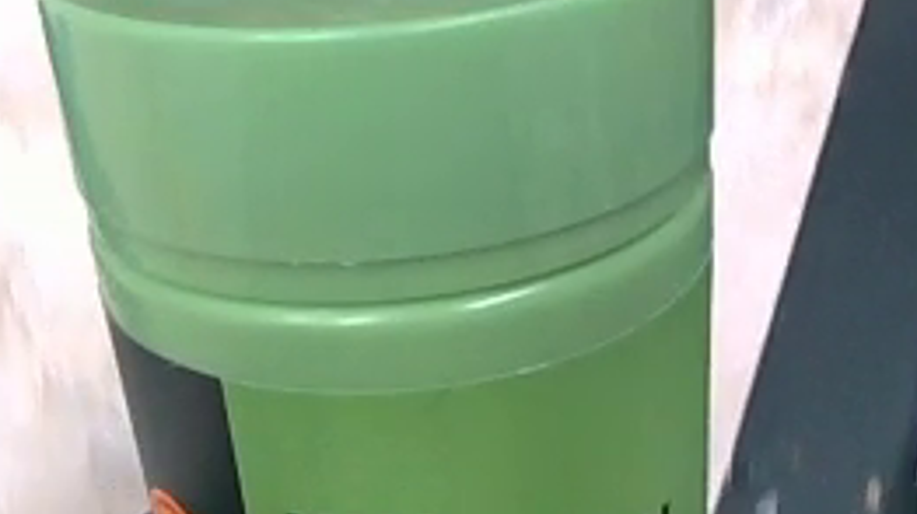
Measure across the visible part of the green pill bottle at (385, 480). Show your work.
Real size ~ 4.5 cm
Opposite edges: (148, 480), (705, 480)
Size in the image = 705 - 148 = 557 px
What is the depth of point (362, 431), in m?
0.095
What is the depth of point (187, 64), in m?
0.084
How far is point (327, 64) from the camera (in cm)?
8.2
